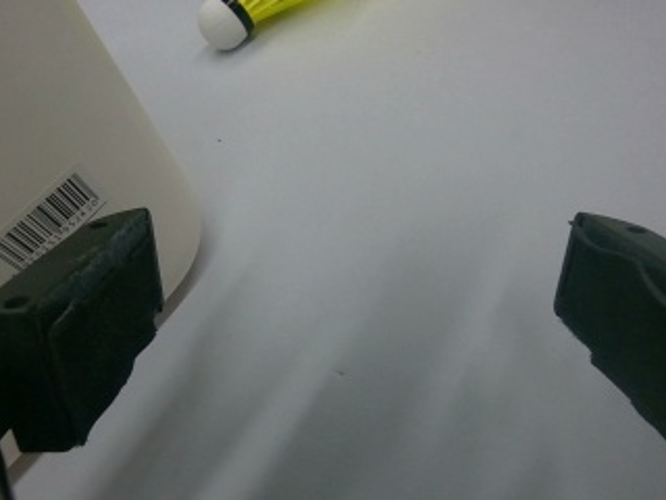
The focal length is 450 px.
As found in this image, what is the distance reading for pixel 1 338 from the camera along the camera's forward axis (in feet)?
0.197

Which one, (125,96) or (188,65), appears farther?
(188,65)

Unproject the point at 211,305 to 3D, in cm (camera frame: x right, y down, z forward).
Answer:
(-4.1, 1.9, 15.2)

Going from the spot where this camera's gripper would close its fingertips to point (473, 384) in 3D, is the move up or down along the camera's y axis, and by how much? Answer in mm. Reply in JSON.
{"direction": "down", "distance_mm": 32}

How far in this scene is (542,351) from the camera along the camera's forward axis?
11.7 centimetres

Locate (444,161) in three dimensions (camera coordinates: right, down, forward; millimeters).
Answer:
(40, -32, 165)

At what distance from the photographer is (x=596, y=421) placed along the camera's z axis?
104 mm

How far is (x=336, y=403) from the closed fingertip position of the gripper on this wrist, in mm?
41

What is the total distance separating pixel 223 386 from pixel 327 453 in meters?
0.038

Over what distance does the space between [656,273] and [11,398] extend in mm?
97

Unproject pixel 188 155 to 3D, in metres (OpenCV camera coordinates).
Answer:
(-0.066, -0.043, 0.205)

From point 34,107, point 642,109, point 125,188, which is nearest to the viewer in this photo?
point 34,107

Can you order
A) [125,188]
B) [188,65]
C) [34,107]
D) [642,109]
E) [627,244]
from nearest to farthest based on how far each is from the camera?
1. [627,244]
2. [34,107]
3. [125,188]
4. [642,109]
5. [188,65]

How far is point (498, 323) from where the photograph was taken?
124 mm

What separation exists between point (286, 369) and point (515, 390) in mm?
62

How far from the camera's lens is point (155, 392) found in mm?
137

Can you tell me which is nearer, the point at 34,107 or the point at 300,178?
the point at 34,107

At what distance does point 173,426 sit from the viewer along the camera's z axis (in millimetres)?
129

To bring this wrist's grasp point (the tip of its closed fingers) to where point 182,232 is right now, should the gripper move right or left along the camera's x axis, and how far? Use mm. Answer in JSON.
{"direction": "left", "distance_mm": 58}

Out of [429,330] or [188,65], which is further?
[188,65]

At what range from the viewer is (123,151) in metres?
0.122

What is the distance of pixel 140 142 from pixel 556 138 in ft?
0.448

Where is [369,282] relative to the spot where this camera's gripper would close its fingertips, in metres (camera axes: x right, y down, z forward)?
(0.003, 0.008, 0.030)

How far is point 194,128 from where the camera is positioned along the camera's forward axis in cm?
21.7

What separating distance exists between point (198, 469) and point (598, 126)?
6.61 inches

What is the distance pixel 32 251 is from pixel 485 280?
0.118 m

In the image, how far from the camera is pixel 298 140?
19.2 centimetres
